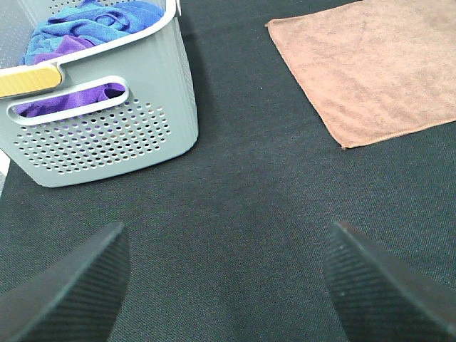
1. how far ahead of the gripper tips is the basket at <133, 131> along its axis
29.6 cm
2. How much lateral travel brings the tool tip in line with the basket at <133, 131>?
left by 10.5 cm
